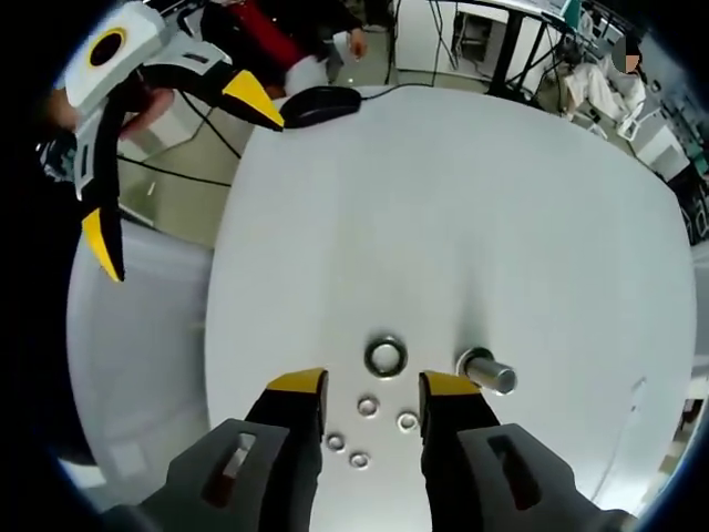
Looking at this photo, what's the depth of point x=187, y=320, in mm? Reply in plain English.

Point x=187, y=320 is at a depth of 214 mm.

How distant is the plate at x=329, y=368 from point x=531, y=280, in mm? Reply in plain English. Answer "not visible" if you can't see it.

not visible

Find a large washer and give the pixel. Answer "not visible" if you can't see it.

x=387, y=357

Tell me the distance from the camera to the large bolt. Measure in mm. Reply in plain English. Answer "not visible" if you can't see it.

From the lens, the large bolt is about 123 mm away.

